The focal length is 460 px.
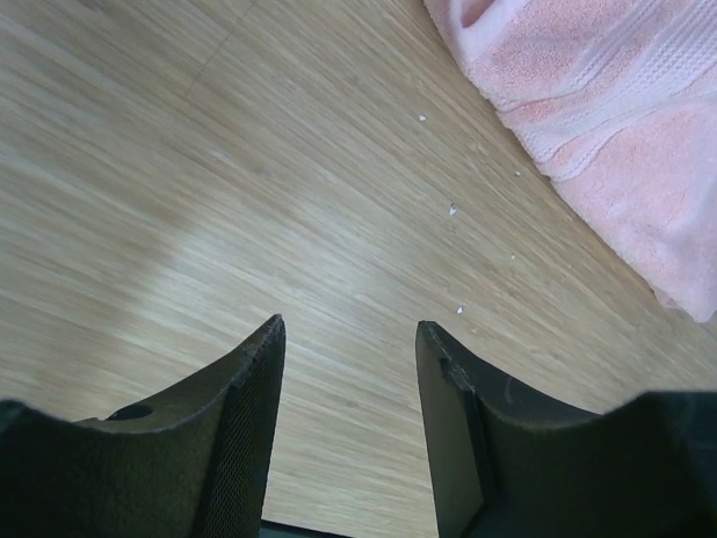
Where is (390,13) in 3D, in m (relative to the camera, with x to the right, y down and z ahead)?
(0.017, -0.135, 0.240)

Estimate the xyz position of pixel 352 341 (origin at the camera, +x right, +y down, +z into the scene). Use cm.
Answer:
(-0.4, 4.9, 30.7)

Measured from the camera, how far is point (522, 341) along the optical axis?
1.189ft

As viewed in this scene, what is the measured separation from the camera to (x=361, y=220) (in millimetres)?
278

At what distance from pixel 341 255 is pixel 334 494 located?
199mm

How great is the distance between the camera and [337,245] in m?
0.278

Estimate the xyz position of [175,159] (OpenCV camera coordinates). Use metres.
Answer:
(-0.093, -0.056, 0.231)

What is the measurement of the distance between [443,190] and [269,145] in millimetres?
112

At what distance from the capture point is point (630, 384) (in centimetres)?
43.4

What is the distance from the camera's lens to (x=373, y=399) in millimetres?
332

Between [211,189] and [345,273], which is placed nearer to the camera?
[211,189]

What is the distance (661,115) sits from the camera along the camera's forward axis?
29.5cm

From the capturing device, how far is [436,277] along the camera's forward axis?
31.1cm

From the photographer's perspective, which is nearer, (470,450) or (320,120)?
(470,450)

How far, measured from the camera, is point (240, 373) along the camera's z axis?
0.315 ft

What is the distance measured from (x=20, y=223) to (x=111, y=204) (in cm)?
4.1

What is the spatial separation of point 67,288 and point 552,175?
29.7 cm

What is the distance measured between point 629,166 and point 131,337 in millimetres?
338

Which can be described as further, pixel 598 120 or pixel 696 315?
pixel 696 315

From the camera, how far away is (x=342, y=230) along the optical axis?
0.276 metres

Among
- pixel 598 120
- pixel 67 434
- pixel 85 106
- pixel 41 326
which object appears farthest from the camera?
pixel 598 120

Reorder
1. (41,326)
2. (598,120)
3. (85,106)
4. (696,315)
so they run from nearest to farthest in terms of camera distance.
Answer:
(85,106) < (41,326) < (598,120) < (696,315)

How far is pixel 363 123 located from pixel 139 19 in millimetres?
118
